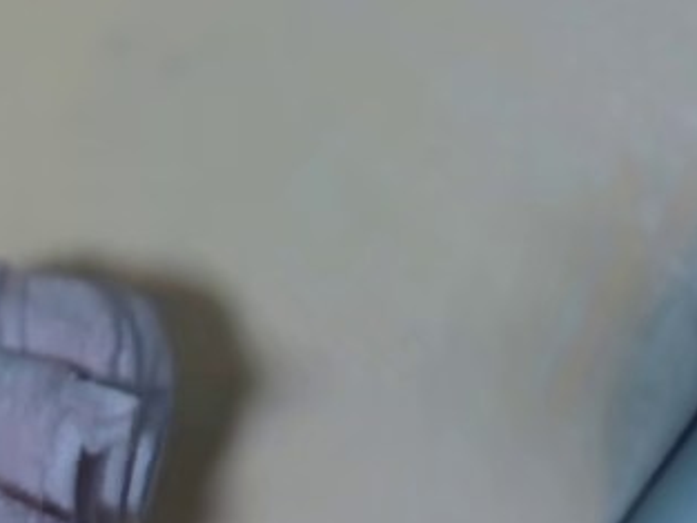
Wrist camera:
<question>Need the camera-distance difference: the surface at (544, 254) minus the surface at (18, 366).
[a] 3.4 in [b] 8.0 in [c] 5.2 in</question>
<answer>[a]</answer>
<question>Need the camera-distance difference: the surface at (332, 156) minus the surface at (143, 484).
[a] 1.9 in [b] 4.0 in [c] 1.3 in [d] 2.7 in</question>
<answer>[d]</answer>
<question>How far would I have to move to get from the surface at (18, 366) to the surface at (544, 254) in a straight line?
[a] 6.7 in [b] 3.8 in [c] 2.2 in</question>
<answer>[a]</answer>
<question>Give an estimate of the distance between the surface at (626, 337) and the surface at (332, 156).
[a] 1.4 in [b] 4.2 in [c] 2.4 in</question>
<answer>[b]</answer>
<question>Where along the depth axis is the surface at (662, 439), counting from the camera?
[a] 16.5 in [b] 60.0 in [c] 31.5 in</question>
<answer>[a]</answer>
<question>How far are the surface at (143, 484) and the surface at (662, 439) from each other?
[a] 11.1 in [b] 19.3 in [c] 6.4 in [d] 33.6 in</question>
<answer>[c]</answer>
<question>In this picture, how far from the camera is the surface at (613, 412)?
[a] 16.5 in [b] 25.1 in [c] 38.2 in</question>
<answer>[a]</answer>
